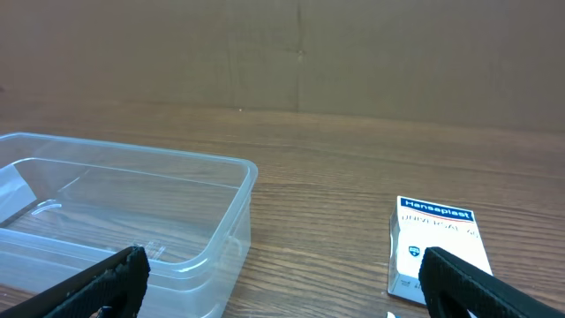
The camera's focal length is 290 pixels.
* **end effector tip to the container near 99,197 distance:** 352 millimeters
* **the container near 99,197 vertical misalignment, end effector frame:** down 124 millimeters
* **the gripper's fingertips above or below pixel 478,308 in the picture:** above
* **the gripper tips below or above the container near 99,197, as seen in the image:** below
